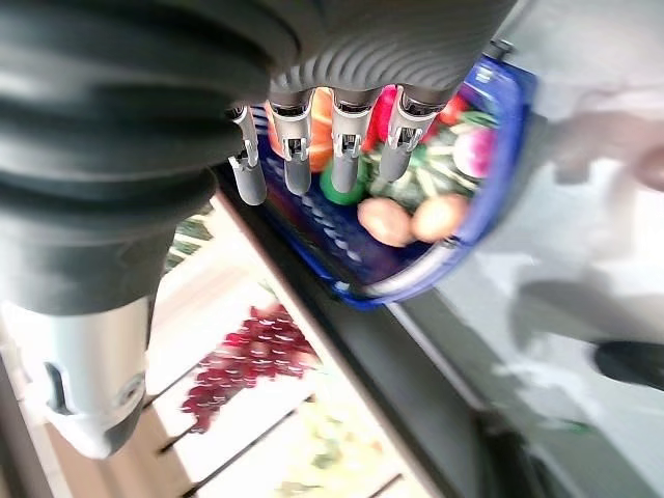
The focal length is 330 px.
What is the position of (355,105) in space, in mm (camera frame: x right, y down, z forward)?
(15, -63, 127)

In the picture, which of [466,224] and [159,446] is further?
[159,446]

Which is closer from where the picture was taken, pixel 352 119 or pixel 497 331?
pixel 352 119

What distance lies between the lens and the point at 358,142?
15.5 cm

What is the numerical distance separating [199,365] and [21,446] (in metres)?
0.23

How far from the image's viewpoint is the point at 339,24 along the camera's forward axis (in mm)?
64

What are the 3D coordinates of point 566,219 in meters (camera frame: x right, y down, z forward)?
(0.425, -0.084, 0.558)

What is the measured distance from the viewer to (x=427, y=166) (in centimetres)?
49.4

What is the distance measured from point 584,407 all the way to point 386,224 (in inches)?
20.18

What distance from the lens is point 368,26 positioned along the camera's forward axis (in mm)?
68

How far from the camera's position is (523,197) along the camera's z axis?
58.9 centimetres

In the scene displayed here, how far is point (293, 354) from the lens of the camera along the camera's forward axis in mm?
438

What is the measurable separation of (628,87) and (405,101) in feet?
1.91

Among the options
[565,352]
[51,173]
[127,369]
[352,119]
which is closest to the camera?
[51,173]

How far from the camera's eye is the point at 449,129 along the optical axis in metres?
0.47

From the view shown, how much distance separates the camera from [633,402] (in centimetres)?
55.8

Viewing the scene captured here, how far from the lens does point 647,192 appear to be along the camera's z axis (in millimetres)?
489

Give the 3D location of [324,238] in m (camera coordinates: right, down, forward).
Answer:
(0.013, -0.045, 0.490)

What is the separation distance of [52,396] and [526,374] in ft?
2.54

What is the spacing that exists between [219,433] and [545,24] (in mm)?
808

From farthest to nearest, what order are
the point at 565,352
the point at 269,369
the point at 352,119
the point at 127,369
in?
the point at 565,352 → the point at 269,369 → the point at 352,119 → the point at 127,369

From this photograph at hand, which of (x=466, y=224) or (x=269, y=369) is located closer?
(x=466, y=224)
